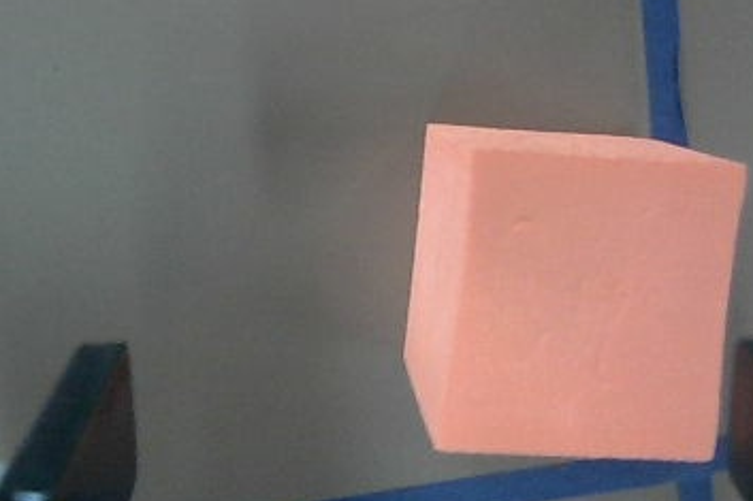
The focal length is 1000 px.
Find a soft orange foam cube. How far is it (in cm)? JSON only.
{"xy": [574, 252], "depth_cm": 20.3}
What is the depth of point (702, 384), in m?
0.207
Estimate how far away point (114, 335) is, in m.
0.258
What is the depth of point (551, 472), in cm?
27.0
